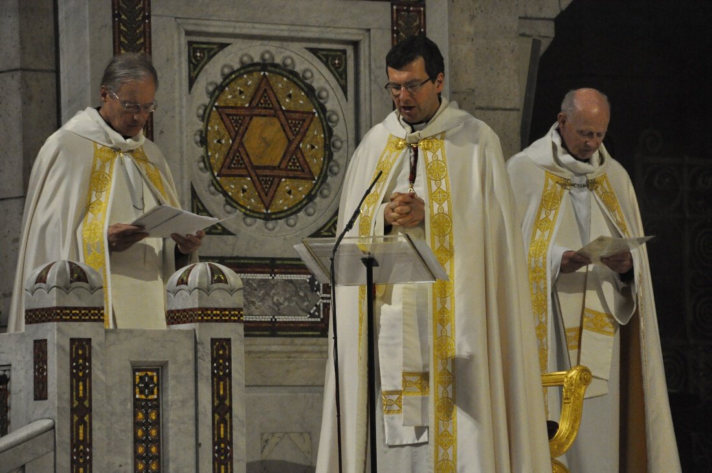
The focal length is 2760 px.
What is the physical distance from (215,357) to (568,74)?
959 cm

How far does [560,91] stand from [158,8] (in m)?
5.17

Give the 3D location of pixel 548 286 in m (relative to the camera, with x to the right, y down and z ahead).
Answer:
(0.97, 0.25, 13.84)

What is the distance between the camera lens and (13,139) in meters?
15.2

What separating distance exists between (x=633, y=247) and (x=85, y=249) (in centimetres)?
258

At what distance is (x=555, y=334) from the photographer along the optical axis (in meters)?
14.0

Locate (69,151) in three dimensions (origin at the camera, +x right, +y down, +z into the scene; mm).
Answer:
(-1377, -406, 13266)

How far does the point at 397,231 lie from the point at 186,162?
12.4ft

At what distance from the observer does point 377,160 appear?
12133mm

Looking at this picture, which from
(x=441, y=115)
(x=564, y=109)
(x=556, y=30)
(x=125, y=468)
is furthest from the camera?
(x=556, y=30)

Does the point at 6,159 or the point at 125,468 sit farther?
the point at 6,159

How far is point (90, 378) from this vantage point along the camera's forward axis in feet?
33.0

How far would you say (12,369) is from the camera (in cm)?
1030

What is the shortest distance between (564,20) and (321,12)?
405cm

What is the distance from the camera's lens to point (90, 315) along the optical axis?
10.1m

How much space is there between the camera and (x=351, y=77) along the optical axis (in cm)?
1630

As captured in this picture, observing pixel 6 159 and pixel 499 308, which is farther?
pixel 6 159

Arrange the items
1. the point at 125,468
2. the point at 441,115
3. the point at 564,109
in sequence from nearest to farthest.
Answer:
1. the point at 125,468
2. the point at 441,115
3. the point at 564,109

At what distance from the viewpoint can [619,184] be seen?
14578mm

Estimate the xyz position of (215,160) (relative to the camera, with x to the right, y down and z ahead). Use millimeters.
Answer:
(-800, -432, 15680)

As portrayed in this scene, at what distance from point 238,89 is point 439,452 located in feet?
16.1

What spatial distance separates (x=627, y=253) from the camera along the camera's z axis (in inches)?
534
